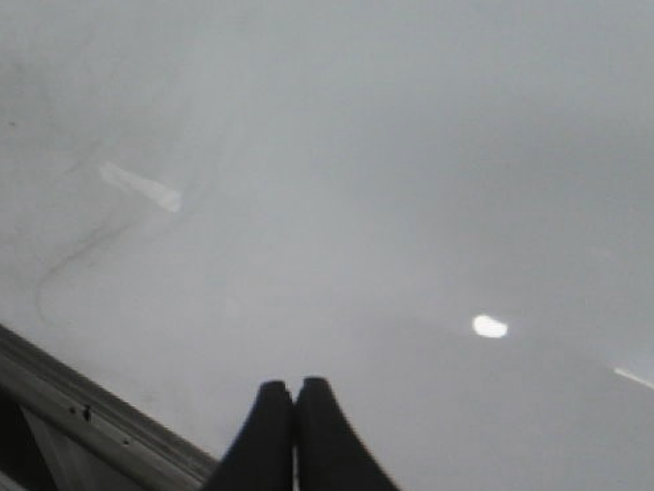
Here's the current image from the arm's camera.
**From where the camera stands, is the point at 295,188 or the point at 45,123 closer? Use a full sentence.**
From the camera's viewpoint, the closer of the point at 295,188 and the point at 45,123 is the point at 295,188.

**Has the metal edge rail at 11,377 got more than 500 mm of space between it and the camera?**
No

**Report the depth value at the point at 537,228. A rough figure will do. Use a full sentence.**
The point at 537,228 appears at a camera distance of 173 mm.

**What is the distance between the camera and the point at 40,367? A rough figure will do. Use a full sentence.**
The z-distance from the camera to the point at 40,367 is 222 mm.

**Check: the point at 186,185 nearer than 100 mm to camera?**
No

